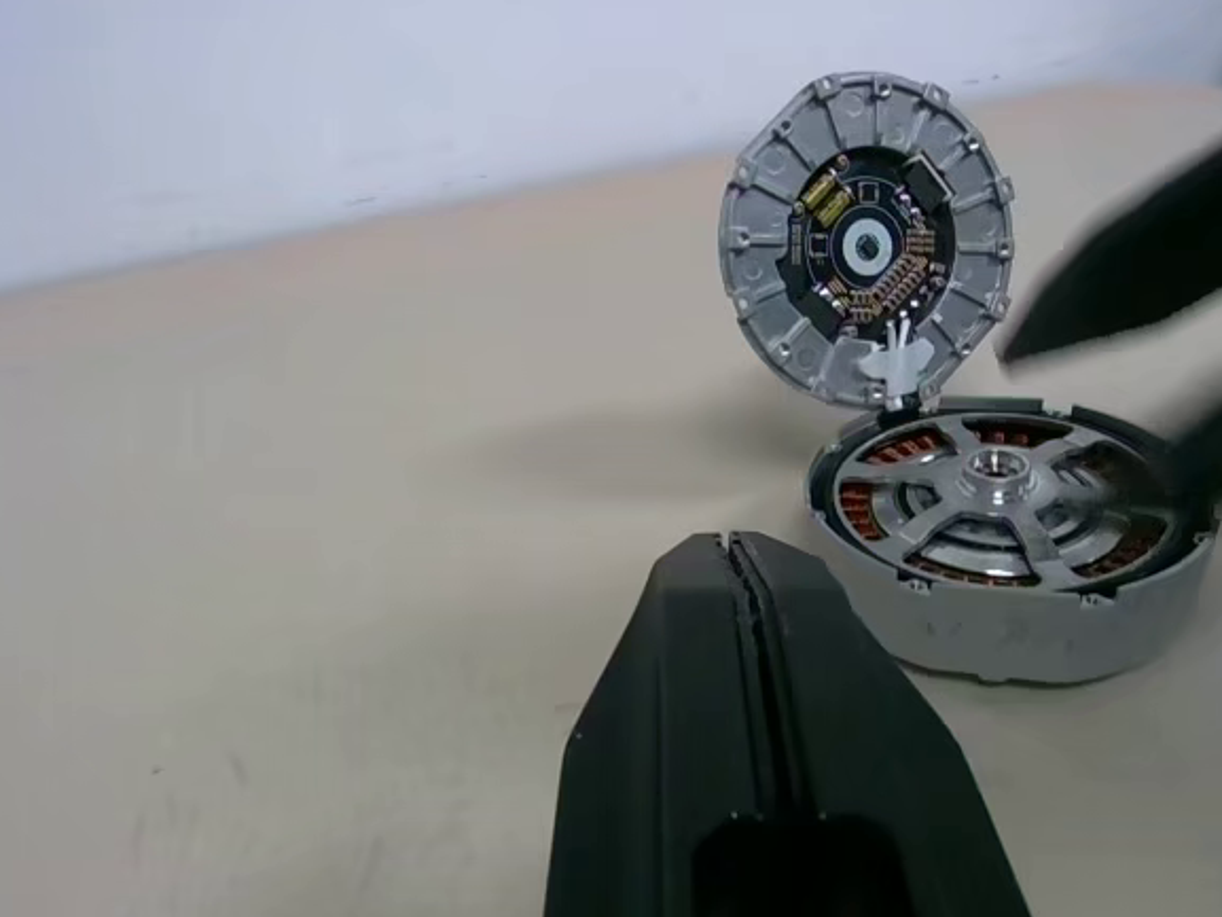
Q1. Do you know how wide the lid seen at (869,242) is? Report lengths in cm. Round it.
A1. 9 centimetres

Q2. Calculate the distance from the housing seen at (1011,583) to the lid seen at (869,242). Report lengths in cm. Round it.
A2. 11 centimetres

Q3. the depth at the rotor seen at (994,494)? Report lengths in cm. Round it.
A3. 21 centimetres

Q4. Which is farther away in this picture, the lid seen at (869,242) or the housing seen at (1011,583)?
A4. the lid

